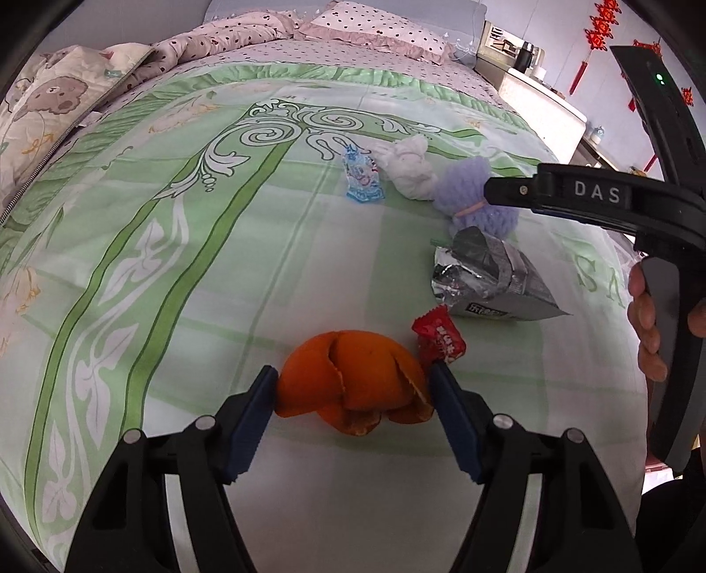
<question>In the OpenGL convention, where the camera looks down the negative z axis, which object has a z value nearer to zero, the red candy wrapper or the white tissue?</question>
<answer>The red candy wrapper.</answer>
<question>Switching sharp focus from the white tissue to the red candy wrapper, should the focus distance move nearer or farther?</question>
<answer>Nearer.</answer>
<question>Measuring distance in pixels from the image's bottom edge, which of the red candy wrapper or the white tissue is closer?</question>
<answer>The red candy wrapper.</answer>
